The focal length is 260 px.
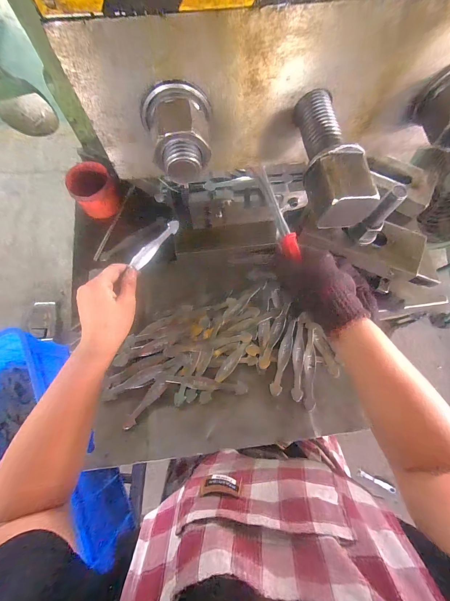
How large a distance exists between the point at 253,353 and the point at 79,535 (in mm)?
388

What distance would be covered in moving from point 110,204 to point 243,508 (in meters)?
0.526

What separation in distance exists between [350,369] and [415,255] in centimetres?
26.3

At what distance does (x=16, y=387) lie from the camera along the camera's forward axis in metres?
0.601

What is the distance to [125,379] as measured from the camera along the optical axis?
41.9 cm

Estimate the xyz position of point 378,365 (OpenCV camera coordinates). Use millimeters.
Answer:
(179, 76, 300)

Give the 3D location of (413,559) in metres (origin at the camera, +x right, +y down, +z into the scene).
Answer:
(0.143, 0.196, 0.194)

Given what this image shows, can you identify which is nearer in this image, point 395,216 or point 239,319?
point 239,319

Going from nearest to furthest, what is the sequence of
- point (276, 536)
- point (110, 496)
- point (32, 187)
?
point (276, 536), point (110, 496), point (32, 187)

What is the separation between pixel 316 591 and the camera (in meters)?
0.174

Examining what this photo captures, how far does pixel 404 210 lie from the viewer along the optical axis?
0.524 metres

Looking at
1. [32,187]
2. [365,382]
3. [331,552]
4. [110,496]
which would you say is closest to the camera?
[331,552]

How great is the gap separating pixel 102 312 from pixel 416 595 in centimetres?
35.6

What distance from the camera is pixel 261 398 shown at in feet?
1.353

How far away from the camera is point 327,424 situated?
1.335 ft

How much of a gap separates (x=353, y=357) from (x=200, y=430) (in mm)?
252

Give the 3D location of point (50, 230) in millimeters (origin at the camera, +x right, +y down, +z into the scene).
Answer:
(-982, -396, 1448)

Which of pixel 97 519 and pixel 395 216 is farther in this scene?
pixel 395 216

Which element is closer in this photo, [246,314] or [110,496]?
[246,314]

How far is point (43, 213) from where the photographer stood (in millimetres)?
1556

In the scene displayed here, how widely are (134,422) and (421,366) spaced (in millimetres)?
1527

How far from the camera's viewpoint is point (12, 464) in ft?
0.912

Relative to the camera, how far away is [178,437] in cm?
39.8
